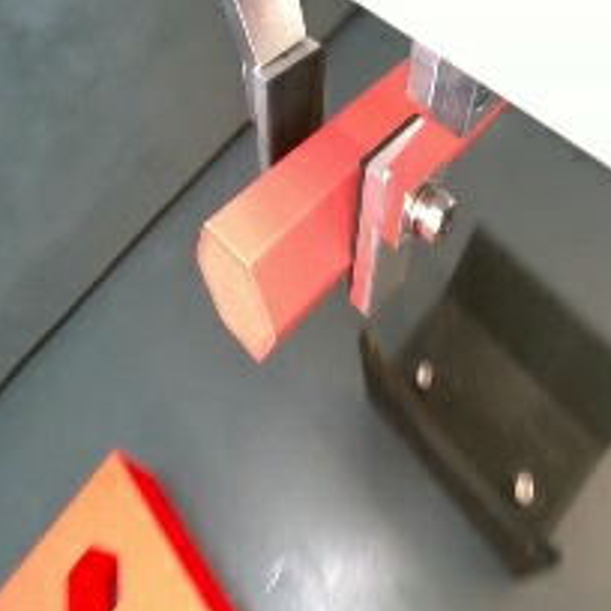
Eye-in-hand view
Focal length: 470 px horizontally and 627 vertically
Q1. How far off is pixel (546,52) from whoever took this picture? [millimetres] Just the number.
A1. 70

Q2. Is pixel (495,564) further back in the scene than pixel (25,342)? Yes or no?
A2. No

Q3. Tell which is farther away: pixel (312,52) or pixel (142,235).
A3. pixel (142,235)

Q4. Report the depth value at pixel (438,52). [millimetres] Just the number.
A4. 83

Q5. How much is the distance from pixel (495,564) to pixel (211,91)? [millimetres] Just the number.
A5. 337

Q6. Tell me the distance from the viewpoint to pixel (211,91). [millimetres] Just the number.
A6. 397

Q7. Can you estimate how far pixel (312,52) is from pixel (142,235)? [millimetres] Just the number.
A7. 299

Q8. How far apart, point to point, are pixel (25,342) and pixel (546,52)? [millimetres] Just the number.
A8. 399

